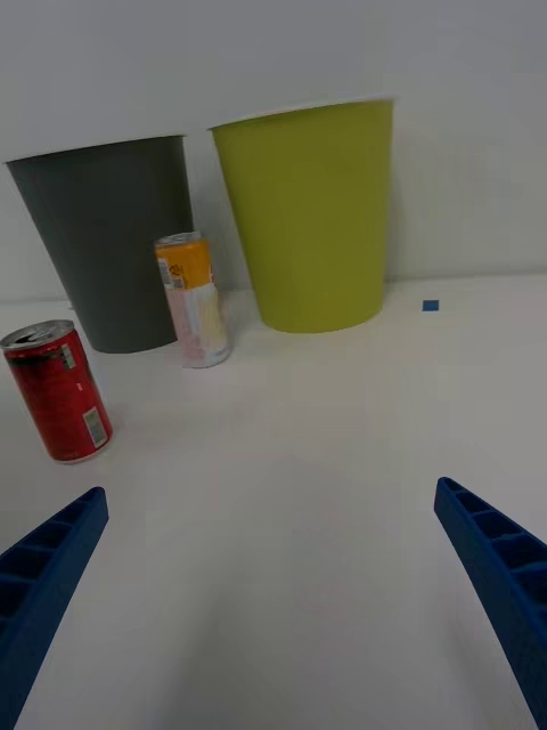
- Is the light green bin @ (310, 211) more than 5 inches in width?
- Yes.
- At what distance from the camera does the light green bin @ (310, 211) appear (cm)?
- 44.4 centimetres.
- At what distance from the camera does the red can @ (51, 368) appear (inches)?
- 12.4 inches.
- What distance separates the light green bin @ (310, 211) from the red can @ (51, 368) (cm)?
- 28.1 centimetres.
